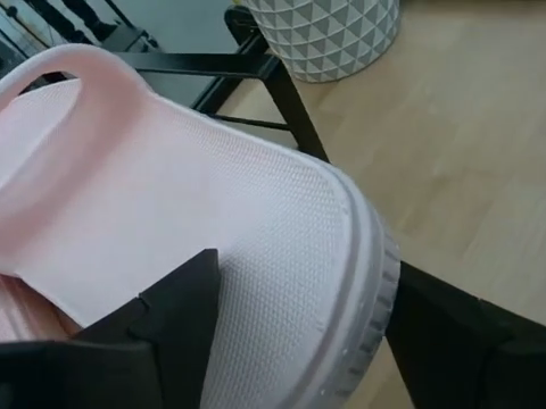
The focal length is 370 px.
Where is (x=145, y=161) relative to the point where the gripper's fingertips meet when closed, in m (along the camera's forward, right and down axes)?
(0.032, -0.058, -0.037)

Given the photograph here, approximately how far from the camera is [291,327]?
0.08m

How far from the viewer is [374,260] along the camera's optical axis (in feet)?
0.27

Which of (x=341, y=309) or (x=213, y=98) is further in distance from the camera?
(x=213, y=98)

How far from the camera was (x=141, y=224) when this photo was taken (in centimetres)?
13.1

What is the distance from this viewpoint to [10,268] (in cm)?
14.3

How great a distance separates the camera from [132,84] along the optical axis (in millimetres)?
147

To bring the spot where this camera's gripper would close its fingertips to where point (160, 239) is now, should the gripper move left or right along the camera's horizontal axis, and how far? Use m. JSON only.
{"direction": "left", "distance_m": 0.046}

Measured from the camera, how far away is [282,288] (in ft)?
0.29

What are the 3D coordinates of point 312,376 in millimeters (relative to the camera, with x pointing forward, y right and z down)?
(79, 8, 37)

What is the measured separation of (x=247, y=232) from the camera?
0.340 ft

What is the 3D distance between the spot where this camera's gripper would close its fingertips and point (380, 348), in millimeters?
153

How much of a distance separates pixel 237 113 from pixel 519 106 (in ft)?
0.86

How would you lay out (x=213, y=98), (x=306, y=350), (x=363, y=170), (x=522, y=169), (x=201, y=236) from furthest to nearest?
1. (x=213, y=98)
2. (x=363, y=170)
3. (x=522, y=169)
4. (x=201, y=236)
5. (x=306, y=350)

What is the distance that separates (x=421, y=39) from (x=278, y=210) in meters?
0.32

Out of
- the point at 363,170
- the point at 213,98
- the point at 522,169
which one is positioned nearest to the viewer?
the point at 522,169

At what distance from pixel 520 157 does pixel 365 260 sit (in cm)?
22.8

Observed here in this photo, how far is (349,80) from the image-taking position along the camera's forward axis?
1.176ft

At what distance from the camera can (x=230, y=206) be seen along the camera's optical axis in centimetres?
11.2

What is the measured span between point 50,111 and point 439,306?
0.16 m

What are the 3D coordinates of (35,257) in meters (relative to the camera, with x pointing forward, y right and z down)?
(0.144, -0.095, 0.021)

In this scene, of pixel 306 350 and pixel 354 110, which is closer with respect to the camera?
pixel 306 350

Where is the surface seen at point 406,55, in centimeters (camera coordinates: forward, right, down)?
(34.1, 12.3, -13.8)

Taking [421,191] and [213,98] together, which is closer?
[421,191]

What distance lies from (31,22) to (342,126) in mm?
2798

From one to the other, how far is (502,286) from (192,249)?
7.64 inches

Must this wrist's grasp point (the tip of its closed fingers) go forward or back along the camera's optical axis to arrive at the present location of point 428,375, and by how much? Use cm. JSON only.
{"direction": "back", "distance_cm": 3.1}
